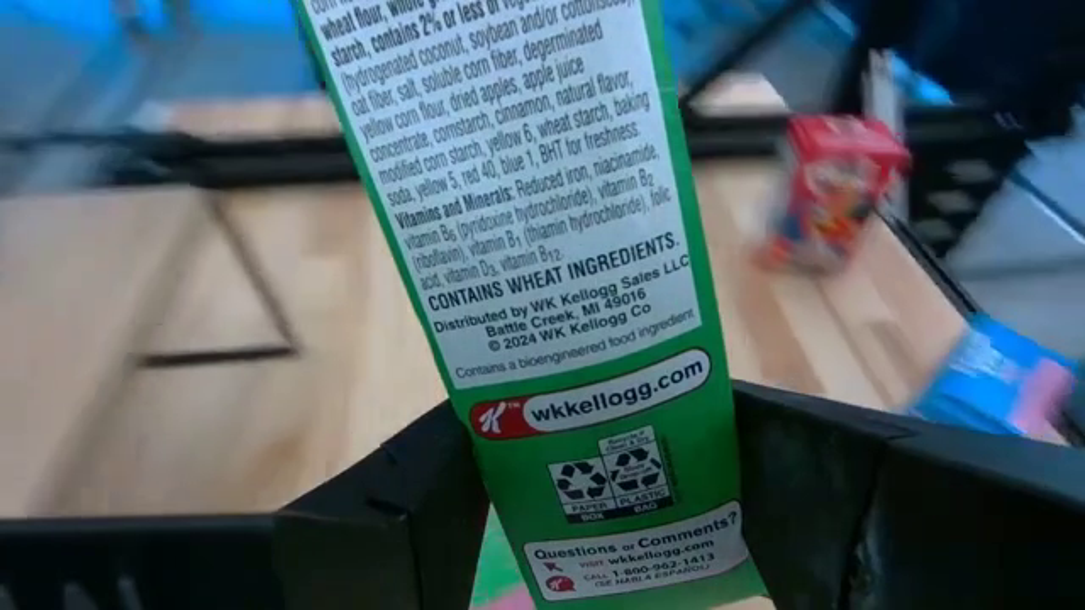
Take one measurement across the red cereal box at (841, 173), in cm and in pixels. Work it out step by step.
Physical span ≈ 12.0 cm
Opposite edges: (819, 267), (855, 117)
Span in pixels = sqrt((855 - 819)^2 + (267 - 117)^2) = 154 px
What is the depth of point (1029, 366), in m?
0.252
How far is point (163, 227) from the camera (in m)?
0.274
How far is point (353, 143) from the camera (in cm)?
7.2
